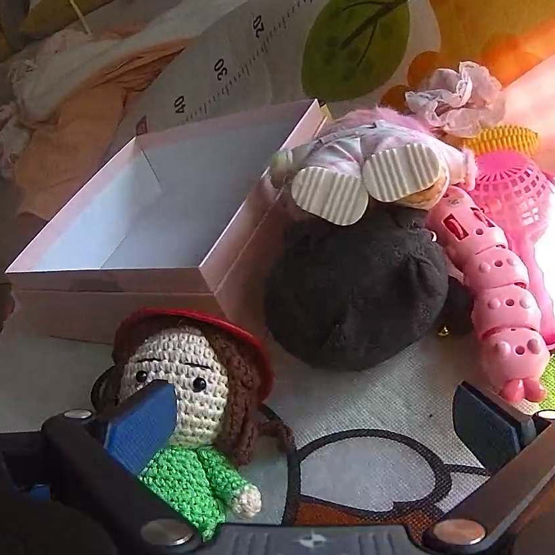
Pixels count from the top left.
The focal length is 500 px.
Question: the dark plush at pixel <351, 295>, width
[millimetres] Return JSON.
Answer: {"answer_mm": 86}

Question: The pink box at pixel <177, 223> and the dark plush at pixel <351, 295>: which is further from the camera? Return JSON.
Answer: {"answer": "pink box"}

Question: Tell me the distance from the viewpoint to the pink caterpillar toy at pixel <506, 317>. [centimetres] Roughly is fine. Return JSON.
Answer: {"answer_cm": 21}

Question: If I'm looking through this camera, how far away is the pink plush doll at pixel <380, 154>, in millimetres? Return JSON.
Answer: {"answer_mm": 203}

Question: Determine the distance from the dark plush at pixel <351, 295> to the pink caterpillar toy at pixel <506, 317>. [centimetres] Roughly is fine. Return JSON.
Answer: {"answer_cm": 7}

